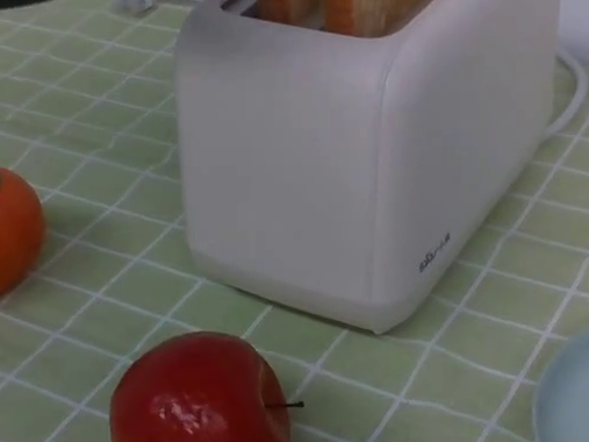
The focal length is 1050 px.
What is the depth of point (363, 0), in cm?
47.3
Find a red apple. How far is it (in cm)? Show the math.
Pixel: (202, 423)
Endpoints: (109, 417), (290, 427)
Apparent size = √((290 - 109)² + (427 - 417)²) = 181 px
Physical size ≈ 8.1 cm
Distance from the camera = focal length × physical size / apparent size = 1050 × 8.1 / 181 = 47.0 cm
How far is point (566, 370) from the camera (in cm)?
51.9
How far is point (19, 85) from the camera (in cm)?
85.4
